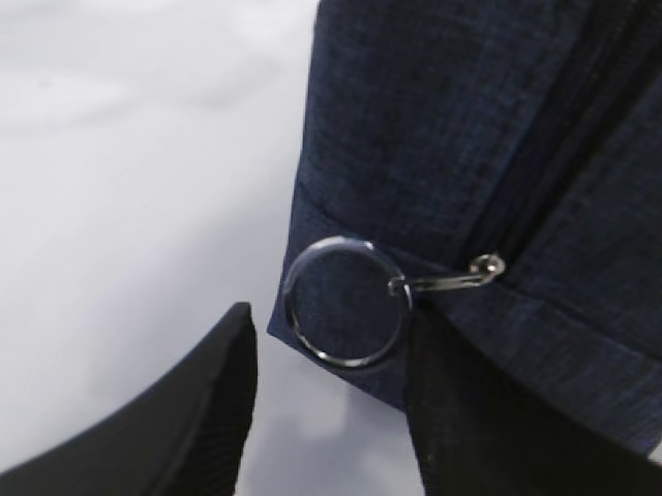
Operator: Give the depth of the point at 174,270 relative to the camera. In cm, please. Roughly is fine.
Robot: 25 centimetres
Operator: the depth at the point at 638,37? In cm, please. Roughly is fine.
Robot: 8 centimetres
Operator: Find the depth of the point at 18,44. In cm, please. Roughly is fine.
Robot: 43 centimetres
Operator: Looking at this photo, what's the depth of the point at 124,219? In cm, please. Roughly is fine.
Robot: 27 centimetres
